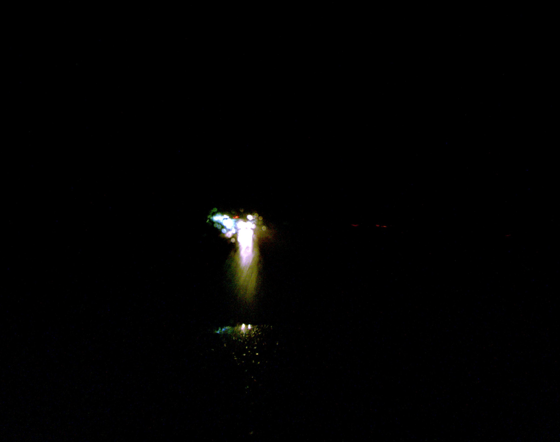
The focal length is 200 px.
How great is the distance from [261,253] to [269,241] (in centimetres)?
511

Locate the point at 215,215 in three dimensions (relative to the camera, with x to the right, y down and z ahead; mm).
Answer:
(-10650, -1299, 31851)

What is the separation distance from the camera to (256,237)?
19513 millimetres

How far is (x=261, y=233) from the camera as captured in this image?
23374mm

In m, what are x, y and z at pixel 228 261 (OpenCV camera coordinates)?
(-2.27, 1.66, 8.44)

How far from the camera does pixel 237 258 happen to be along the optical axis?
920 cm

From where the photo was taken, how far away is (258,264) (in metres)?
7.76

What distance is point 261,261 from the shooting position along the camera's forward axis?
818cm

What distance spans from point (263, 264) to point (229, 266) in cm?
132

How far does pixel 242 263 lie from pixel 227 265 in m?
0.61

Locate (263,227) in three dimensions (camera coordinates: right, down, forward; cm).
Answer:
(-310, 83, 3505)

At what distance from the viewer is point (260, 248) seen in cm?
1220

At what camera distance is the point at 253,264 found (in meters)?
7.67

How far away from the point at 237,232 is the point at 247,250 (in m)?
14.3

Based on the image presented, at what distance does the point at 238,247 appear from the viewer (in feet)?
42.0

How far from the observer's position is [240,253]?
10611 millimetres
